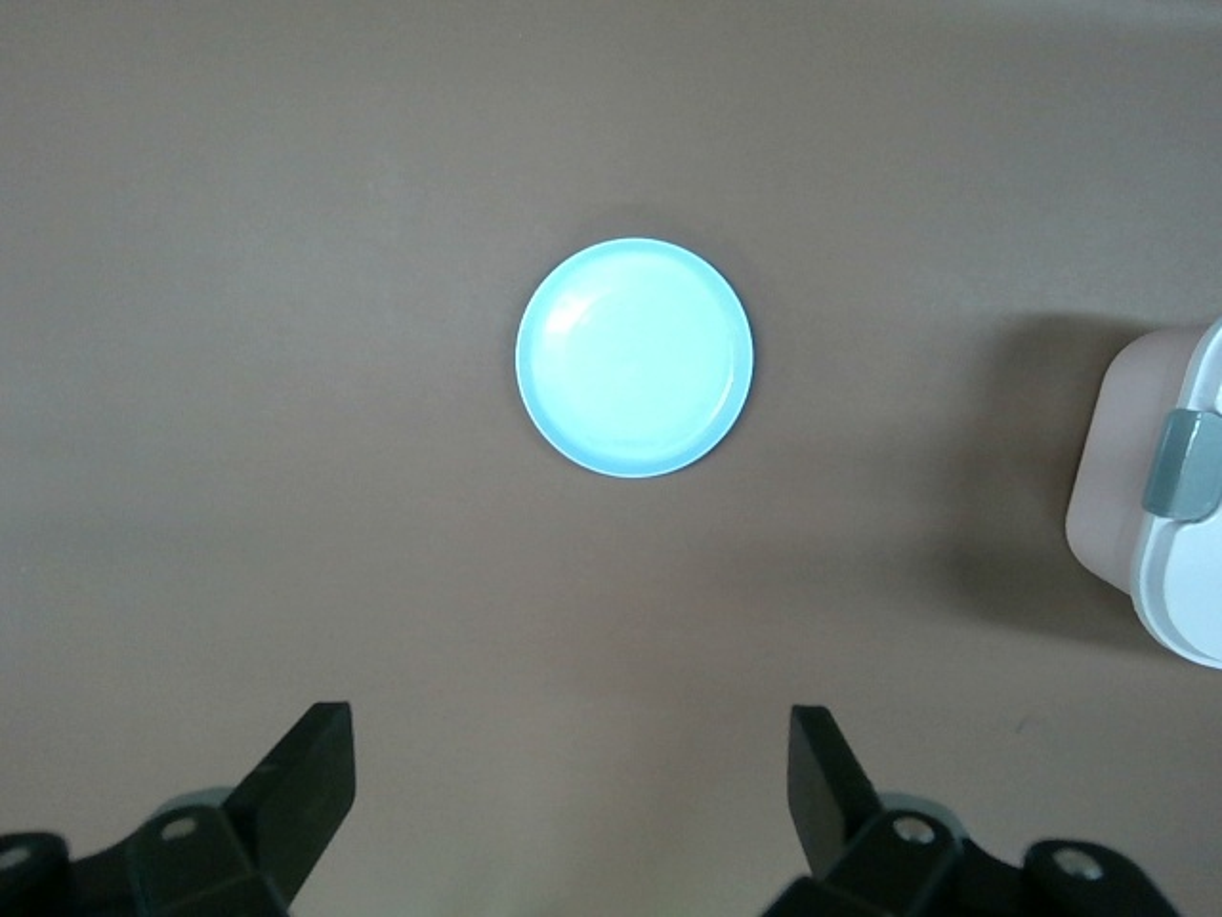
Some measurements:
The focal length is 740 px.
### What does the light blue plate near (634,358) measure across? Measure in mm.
Approximately 185 mm

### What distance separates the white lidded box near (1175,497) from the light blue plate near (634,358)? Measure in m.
Approximately 0.368 m

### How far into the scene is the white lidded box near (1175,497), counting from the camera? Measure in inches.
Approximately 17.1 in

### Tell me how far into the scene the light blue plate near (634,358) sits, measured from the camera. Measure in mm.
Approximately 591 mm

